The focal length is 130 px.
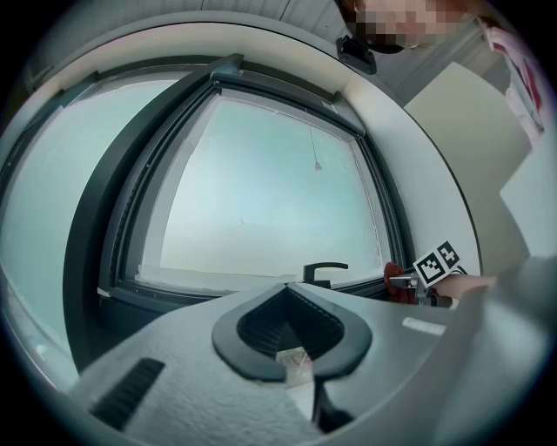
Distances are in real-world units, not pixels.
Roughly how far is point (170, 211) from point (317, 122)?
72.2 cm

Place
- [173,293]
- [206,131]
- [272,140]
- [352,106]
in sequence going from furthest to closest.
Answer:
1. [352,106]
2. [272,140]
3. [206,131]
4. [173,293]

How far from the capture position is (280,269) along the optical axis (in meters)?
0.31

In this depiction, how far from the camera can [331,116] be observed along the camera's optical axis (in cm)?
52.9

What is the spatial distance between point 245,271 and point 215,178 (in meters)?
0.25

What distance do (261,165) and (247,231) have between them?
0.696 feet

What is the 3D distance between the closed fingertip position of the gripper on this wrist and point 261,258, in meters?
0.20

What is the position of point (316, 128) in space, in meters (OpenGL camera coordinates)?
(0.181, 0.489, -0.594)

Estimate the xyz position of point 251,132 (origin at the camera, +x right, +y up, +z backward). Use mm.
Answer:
(-112, 325, -421)

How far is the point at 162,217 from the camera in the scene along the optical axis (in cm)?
24.3

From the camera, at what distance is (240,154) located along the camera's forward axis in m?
0.37

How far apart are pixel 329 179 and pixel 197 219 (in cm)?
46.2

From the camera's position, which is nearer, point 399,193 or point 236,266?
point 236,266

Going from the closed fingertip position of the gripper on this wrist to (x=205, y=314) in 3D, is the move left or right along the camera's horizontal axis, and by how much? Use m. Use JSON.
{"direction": "left", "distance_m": 0.051}

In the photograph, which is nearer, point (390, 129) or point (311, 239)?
point (311, 239)

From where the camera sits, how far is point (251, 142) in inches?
15.94

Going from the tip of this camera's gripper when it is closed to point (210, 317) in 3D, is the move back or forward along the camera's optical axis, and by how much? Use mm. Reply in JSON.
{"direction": "back", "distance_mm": 52}

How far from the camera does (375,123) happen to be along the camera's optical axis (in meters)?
0.60

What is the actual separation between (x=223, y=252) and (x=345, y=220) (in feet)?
1.33

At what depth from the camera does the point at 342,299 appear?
76mm

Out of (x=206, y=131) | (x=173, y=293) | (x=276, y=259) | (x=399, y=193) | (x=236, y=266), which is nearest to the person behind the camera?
(x=173, y=293)

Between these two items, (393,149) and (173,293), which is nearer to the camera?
(173,293)

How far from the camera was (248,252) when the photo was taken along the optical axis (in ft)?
0.97

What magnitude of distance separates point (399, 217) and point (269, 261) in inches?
21.84

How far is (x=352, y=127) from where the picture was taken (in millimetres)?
578

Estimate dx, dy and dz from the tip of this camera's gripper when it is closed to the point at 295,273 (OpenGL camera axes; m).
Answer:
(0.027, -0.078, -0.206)

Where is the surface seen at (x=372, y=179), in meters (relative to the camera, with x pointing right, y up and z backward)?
(0.434, 0.204, -0.539)
